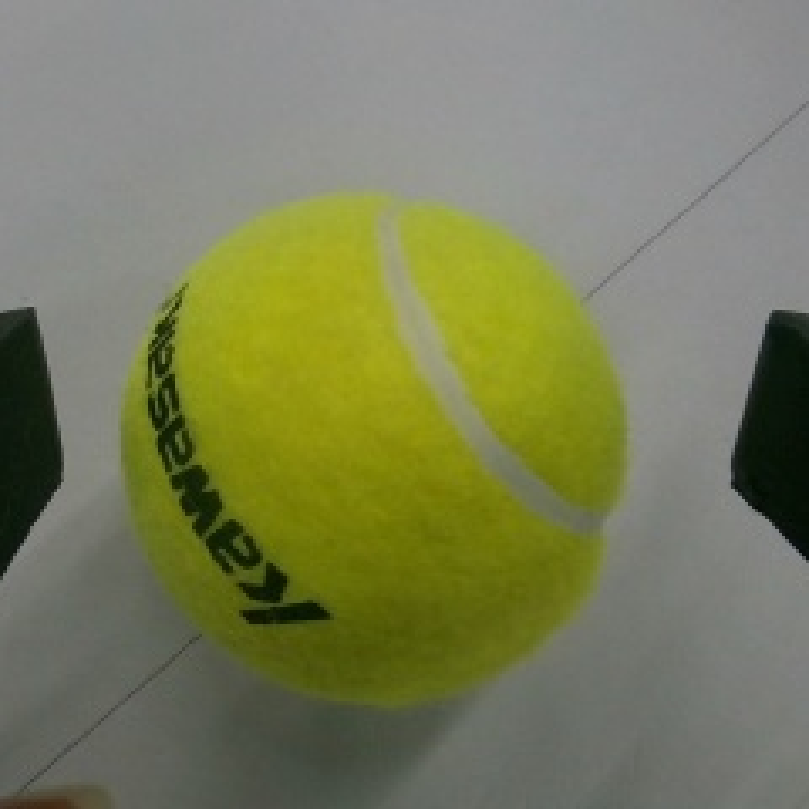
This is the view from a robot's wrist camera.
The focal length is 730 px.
### Find the true width of the tennis ball. Report lengths in centimetres. A rough figure will do. Number only.
5

